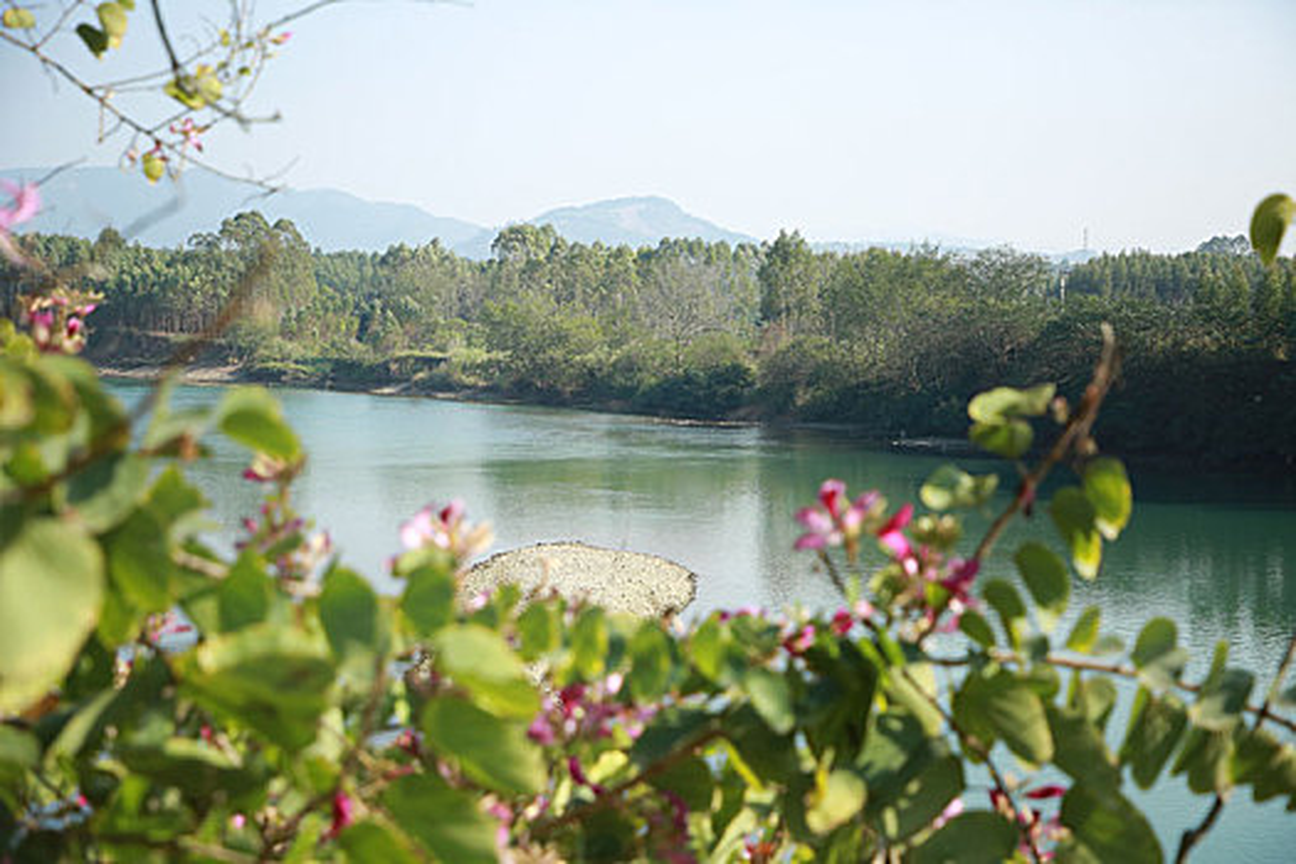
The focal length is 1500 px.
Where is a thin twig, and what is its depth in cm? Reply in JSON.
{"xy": [1062, 440], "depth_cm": 161.3}
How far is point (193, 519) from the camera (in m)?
1.600
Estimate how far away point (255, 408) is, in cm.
159.6
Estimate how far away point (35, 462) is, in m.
1.594
